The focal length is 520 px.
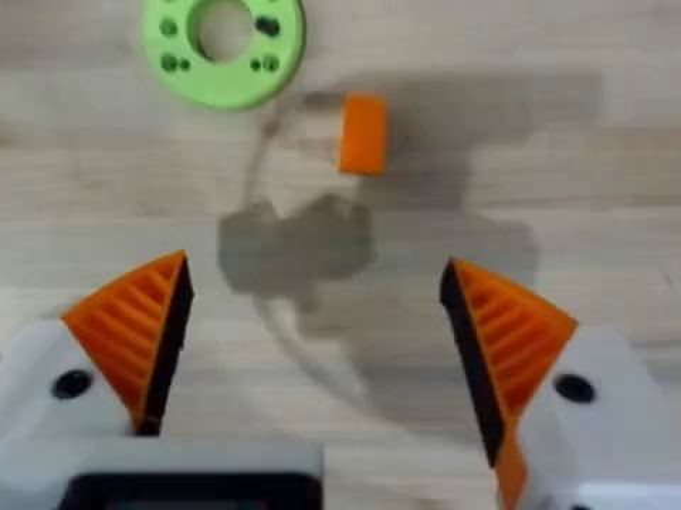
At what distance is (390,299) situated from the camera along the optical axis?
0.33 meters

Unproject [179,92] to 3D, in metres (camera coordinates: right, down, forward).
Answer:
(-0.091, -0.092, 0.287)

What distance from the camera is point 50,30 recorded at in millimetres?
301

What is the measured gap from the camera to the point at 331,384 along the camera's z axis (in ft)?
1.11

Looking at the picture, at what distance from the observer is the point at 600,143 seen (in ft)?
1.01

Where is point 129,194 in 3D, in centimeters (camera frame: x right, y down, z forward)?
(-13.2, -3.8, 31.7)

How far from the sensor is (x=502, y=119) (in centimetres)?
30.5

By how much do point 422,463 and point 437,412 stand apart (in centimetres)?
3.8

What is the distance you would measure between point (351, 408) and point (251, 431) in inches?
2.70

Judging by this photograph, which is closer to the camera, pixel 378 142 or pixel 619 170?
pixel 378 142

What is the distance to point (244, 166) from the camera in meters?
0.31

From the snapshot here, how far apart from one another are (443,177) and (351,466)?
199 millimetres

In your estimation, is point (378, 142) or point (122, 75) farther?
point (122, 75)

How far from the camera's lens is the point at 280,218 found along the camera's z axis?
31.8 cm

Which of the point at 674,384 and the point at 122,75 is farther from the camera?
the point at 674,384

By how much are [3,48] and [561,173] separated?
343 mm

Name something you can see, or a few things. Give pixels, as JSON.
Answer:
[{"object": "green ring-shaped disc", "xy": [224, 33]}]

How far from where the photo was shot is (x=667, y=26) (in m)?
0.29
